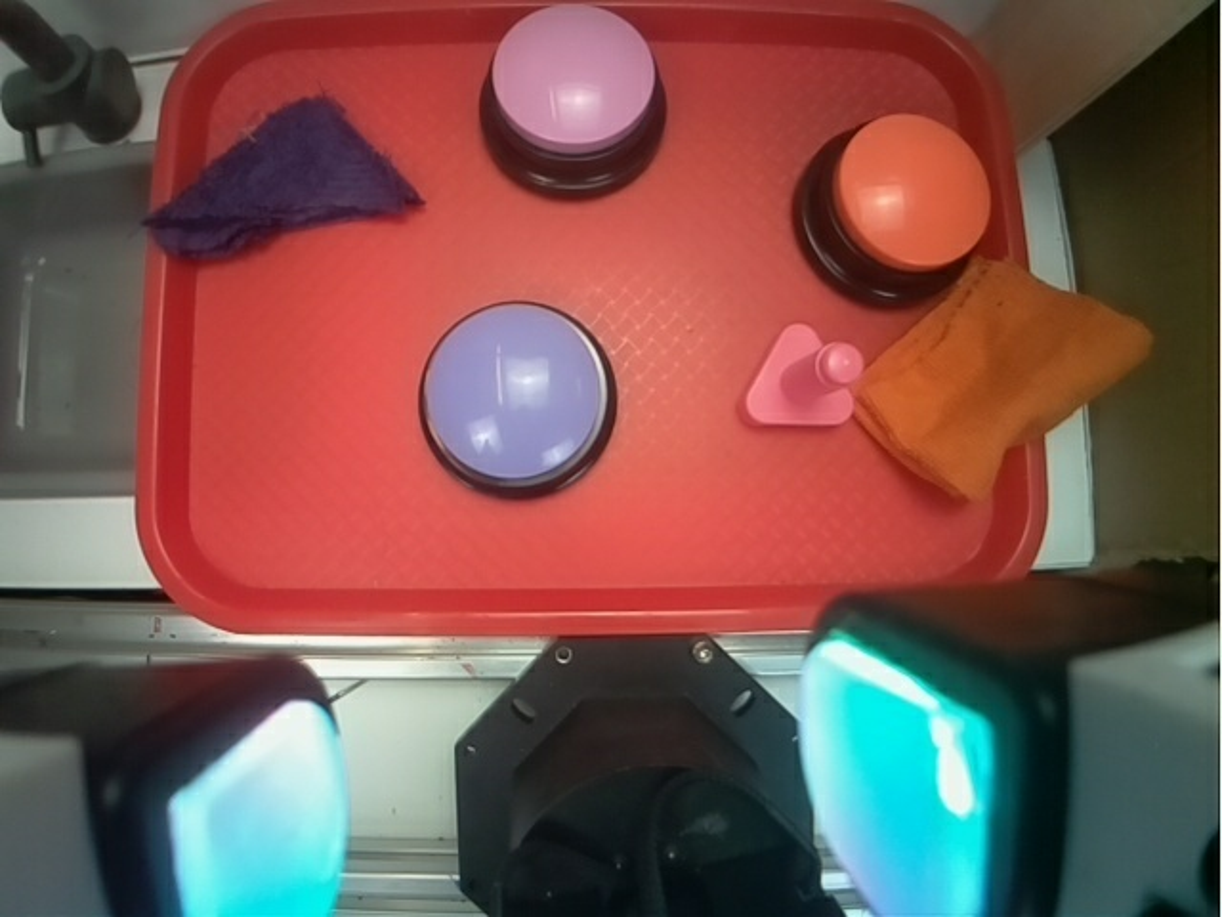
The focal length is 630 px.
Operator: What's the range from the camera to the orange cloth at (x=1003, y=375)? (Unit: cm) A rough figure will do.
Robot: The camera is separated from the orange cloth at (x=1003, y=375) by 27 centimetres.
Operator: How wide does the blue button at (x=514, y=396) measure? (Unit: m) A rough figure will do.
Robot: A gripper closing on the blue button at (x=514, y=396) needs an opening of about 0.08 metres.
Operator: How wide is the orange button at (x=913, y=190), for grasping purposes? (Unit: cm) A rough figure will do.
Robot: The span of the orange button at (x=913, y=190) from edge to edge is 7 centimetres.
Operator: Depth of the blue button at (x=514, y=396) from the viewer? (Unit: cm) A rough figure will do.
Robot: Measured from the camera, the blue button at (x=514, y=396) is 25 centimetres away.
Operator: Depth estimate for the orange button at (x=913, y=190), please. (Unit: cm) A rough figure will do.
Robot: The camera is separated from the orange button at (x=913, y=190) by 26 centimetres.
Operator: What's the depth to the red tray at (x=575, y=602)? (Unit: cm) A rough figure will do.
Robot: The red tray at (x=575, y=602) has a depth from the camera of 28 centimetres.
